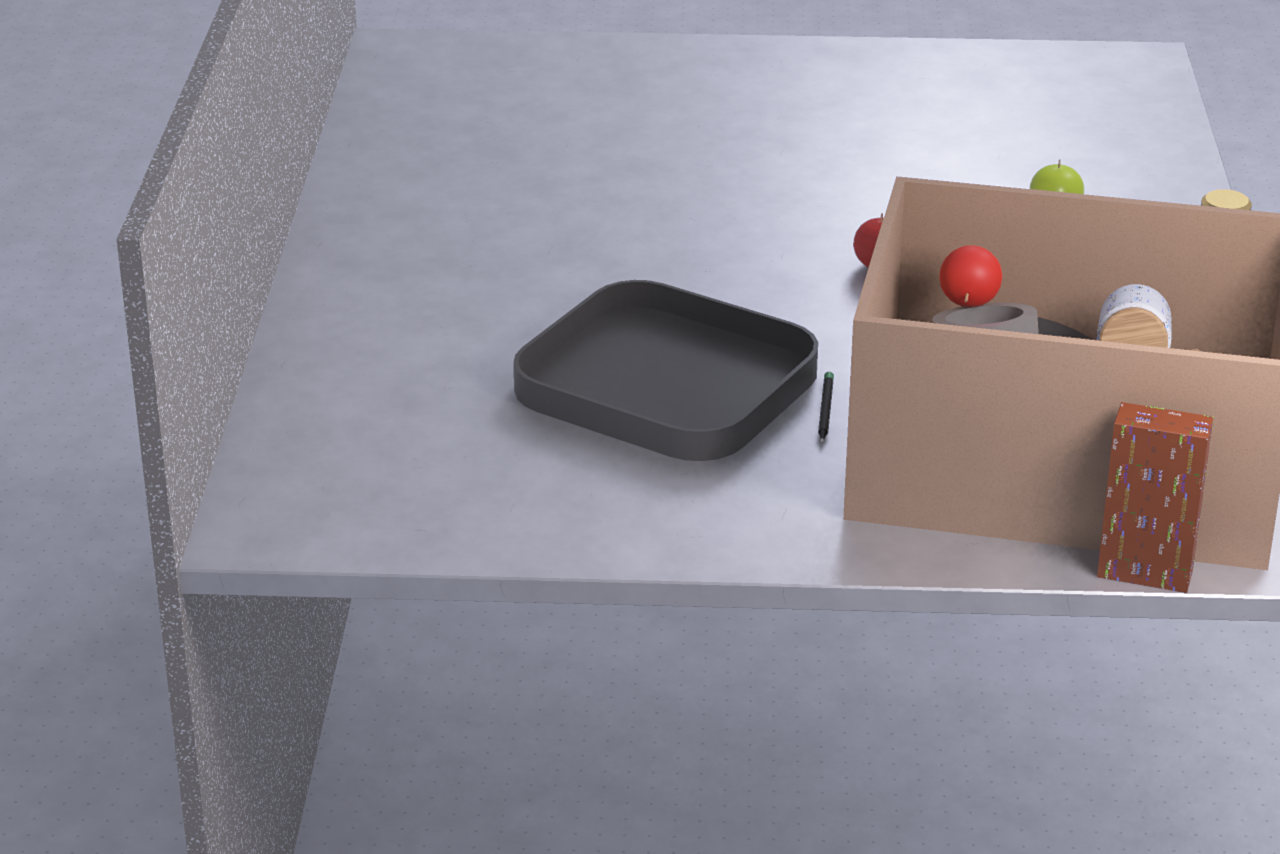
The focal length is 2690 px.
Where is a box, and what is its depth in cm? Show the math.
Location: (1154, 496)
Opposite edges: (1107, 491), (1201, 503)
Span in the image = sqrt((1201 - 1107)^2 + (503 - 491)^2) = 95 px
Physical span ≈ 8.5 cm
Depth = focal length * physical span / span in the image = 2690 * 8.5 / 95 = 240.7 cm
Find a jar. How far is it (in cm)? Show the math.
Location: (1135, 317)
Opposite edges: (1101, 310), (1170, 318)
Span in the image = sqrt((1170 - 1101)^2 + (318 - 310)^2) = 69 px
Physical span ≈ 6.4 cm
Depth = focal length * physical span / span in the image = 2690 * 6.4 / 69 = 249.5 cm
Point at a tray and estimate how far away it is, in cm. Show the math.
Location: (666, 369)
Opposite edges: (542, 332), (788, 406)
Span in the image = sqrt((788 - 542)^2 + (406 - 332)^2) = 257 px
Physical span ≈ 27.9 cm
Depth = focal length * physical span / span in the image = 2690 * 27.9 / 257 = 292.0 cm
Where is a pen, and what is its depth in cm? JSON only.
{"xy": [826, 405], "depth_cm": 273.5}
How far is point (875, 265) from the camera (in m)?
2.549
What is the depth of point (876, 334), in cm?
246.3
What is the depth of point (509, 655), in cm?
354.6
